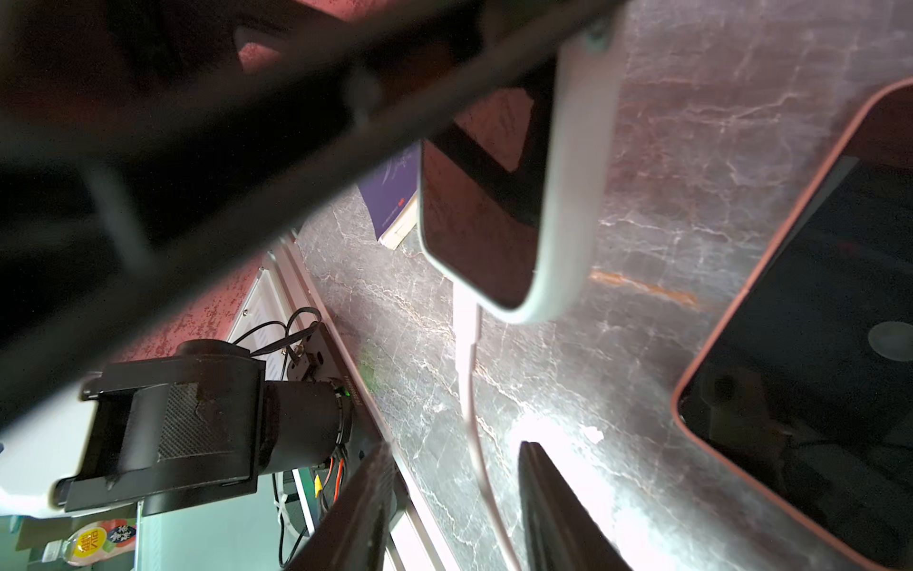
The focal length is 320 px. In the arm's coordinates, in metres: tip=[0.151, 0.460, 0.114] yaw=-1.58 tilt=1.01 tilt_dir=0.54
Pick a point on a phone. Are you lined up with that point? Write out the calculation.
Phone: at (794, 395)
Going straight down, the gripper lands at: (575, 439)
Gap right in the image ≈ 0.086 m
Gap up in the image ≈ 0.020 m
Image right, in the arm's axes = (cos(yaw), sin(yaw)) = (cos(-1.58), sin(-1.58)) = (-0.009, -1.000)
Image up, in the arm's axes = (-sin(yaw), cos(yaw)) = (1.000, -0.009)
Move = gap right × image right + gap up × image up = 0.086 × (-0.009, -1.000) + 0.020 × (1.000, -0.009) = (0.019, -0.086) m
New position = tip + move = (0.151, 0.460) + (0.019, -0.086) = (0.170, 0.374) m
Length of the move = √(0.019² + (-0.086)²) = 0.088 m
Lined up (within 0.02 m)? 0.088 ≥ 0.02, so no
